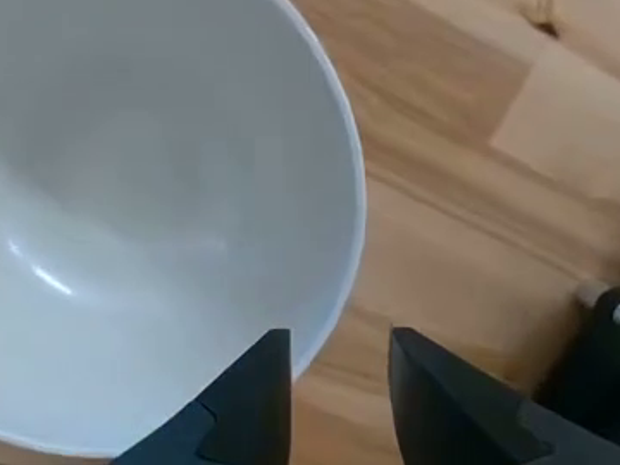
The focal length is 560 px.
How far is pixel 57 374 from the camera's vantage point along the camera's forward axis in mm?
202

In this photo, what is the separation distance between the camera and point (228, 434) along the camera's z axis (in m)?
0.064

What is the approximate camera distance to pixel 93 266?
0.738ft

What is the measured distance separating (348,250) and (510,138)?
9.6cm

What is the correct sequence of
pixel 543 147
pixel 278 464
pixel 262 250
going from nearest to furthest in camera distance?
pixel 278 464, pixel 262 250, pixel 543 147

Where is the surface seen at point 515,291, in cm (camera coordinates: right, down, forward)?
(9.0, 2.6, 24.7)

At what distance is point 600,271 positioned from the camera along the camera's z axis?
245mm

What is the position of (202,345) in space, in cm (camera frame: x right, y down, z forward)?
(-4.2, 4.4, 21.7)

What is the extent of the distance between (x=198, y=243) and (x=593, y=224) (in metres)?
0.167

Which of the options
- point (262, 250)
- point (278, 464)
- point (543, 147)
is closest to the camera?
point (278, 464)

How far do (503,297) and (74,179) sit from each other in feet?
0.616

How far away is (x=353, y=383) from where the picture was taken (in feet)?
0.837

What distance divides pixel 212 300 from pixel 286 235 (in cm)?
4.2

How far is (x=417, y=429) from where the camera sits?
87 mm

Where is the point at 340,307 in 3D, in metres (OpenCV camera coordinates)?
(0.010, 0.025, 0.189)

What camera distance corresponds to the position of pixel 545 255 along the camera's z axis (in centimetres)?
24.4

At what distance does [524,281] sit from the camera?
24.6 centimetres

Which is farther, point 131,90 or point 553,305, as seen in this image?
point 553,305

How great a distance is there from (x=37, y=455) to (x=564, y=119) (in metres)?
0.283

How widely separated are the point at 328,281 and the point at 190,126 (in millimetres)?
84

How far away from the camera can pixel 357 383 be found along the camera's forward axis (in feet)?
0.837

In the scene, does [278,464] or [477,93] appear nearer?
[278,464]
